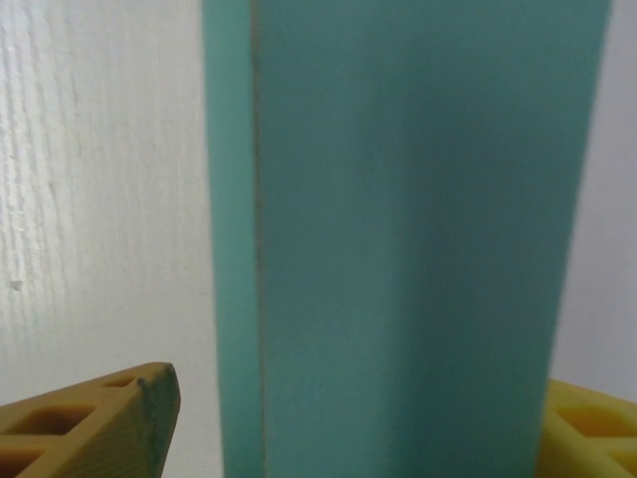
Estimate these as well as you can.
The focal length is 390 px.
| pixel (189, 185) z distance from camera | 138 millimetres |
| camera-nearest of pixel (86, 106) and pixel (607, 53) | pixel (86, 106) |
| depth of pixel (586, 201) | 165 millimetres |
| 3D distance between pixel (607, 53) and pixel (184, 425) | 226 millimetres |
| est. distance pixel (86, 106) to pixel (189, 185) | 41 millimetres |
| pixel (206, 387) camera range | 157 millimetres |
